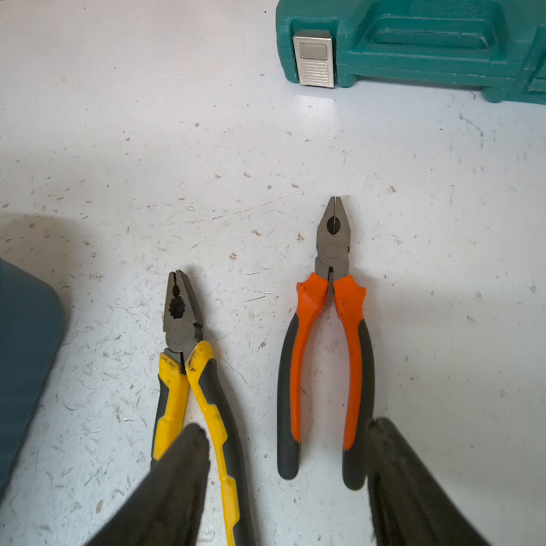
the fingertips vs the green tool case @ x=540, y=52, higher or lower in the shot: lower
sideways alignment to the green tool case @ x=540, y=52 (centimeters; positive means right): 17
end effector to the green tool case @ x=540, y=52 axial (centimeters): 19
